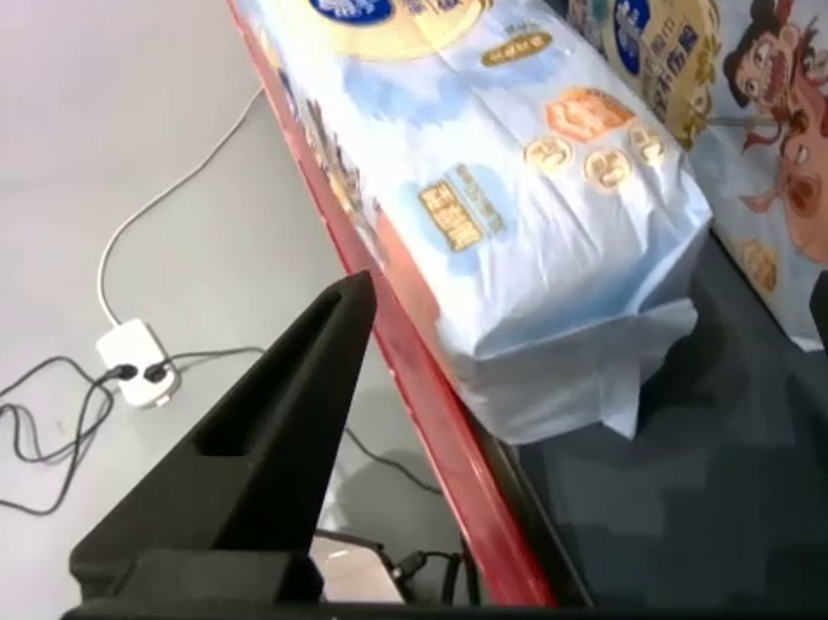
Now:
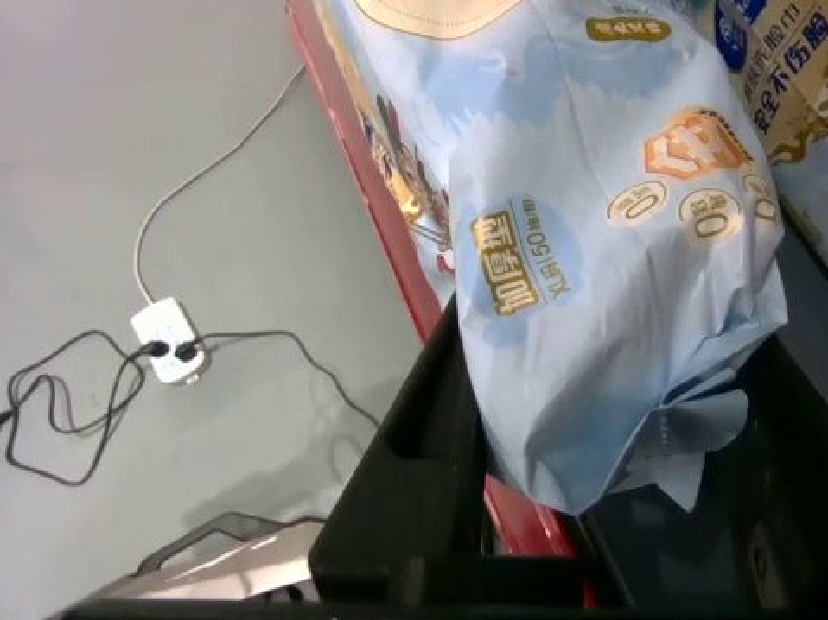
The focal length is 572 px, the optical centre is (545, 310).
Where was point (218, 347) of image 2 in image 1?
[188, 367]
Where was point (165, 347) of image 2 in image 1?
[133, 370]
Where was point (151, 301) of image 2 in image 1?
[116, 323]
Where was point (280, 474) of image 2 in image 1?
hidden
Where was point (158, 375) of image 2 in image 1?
[127, 398]
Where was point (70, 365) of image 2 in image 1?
[34, 393]
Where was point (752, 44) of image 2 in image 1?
[643, 51]
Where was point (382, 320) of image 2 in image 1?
hidden
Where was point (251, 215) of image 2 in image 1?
[216, 233]
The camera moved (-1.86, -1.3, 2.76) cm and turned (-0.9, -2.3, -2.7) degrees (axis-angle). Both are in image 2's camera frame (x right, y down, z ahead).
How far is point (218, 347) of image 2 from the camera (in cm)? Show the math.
Same point in image 1: (188, 367)
Lens distortion: small
Without the rotation = (188, 367) rotated by (0.9, 2.3, 2.7) degrees = (218, 341)
Parallax in y = 341 - 347 = -6 px, too small to triangulate
Depth by eye ~ 119.5 cm
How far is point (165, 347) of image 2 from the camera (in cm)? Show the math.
Same point in image 1: (133, 370)
Lens distortion: small
Without the rotation = (133, 370) rotated by (0.9, 2.3, 2.7) degrees = (165, 341)
Parallax in y = 341 - 347 = -6 px, too small to triangulate
Depth by eye ~ 119.2 cm
